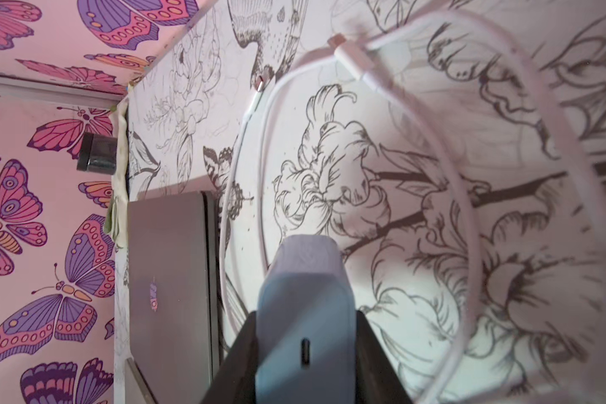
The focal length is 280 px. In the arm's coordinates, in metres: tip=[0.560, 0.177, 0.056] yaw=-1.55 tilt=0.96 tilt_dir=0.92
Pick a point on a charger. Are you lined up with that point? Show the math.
Charger: pixel (306, 304)
Spot straight below the gripper: (379, 297)
Gap right in the picture ≈ 0.012 m (measured in the arm's xy plane; from this camera angle, the point appears left of the landing spot)
Gap up in the picture ≈ 0.013 m (measured in the arm's xy plane; from this camera angle, the point appears below the landing spot)
Picture right, in the arm's axes = (cos(yaw), sin(yaw)) = (cos(-1.55), sin(-1.55)) = (0.021, -1.000)
Picture up, in the arm's axes = (-sin(yaw), cos(yaw)) = (1.000, 0.021)
Move = gap right · picture right + gap up · picture up = 0.012 · (0.021, -1.000) + 0.013 · (1.000, 0.021) = (0.013, -0.012) m
New position = tip + move = (0.560, 0.177) + (0.013, -0.012) = (0.573, 0.165) m
Distance to move = √(0.013² + (-0.012)²) = 0.018 m
Lined up (within 0.02 m)? 0.018 < 0.02, so yes
